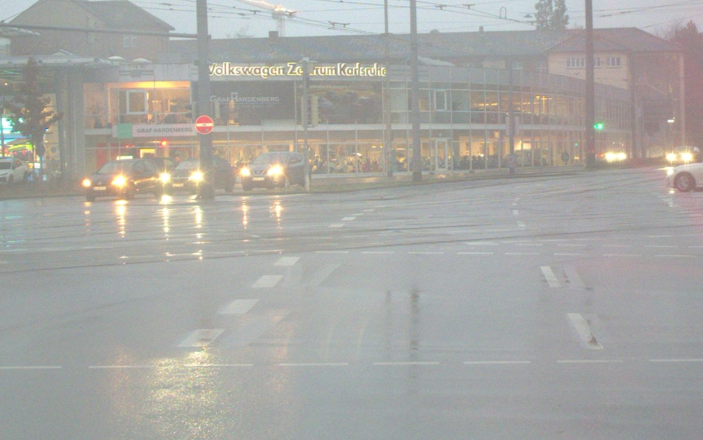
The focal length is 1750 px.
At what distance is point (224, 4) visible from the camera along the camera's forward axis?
187ft

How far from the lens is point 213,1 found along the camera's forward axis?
2237 inches

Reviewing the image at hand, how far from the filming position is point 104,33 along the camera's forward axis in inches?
2303

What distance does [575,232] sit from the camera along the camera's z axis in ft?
97.7

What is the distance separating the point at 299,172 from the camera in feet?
188

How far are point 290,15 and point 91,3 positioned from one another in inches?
253

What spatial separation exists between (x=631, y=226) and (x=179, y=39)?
28.7 metres

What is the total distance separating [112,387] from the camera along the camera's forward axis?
11788mm

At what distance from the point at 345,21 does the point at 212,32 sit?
172 inches

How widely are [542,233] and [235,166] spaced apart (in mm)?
28206

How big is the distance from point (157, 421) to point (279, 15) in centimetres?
4739

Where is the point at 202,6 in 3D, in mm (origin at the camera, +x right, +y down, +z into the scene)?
(-4823, -6881, 56793)

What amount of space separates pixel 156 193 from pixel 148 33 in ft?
16.9

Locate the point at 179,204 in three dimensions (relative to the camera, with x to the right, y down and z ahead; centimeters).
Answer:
(-558, -50, 5700)

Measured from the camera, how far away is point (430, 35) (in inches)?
3086

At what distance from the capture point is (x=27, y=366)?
13.0 meters

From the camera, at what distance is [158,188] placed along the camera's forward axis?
57.1 metres

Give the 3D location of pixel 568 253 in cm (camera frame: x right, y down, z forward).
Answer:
(312, 48, 2518)
